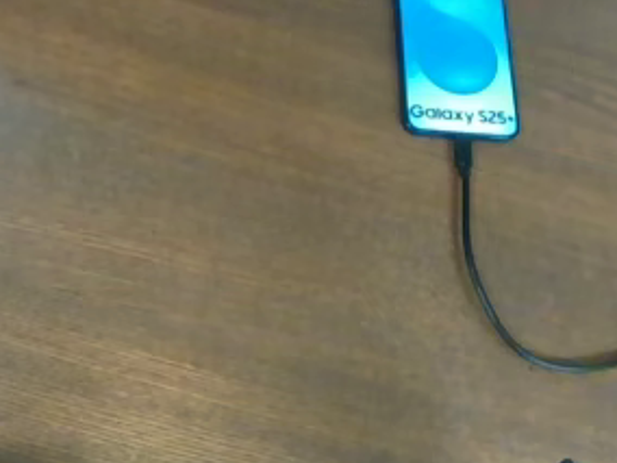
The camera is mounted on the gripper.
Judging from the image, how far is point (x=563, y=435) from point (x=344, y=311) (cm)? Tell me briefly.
Around 14.6 centimeters, point to point.
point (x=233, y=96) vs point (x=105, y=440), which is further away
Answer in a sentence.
Point (x=233, y=96) is deeper.
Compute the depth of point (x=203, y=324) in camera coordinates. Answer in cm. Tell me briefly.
Roughly 38.0 centimeters.
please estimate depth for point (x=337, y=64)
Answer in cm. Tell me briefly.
Somewhere near 45.4 centimeters.
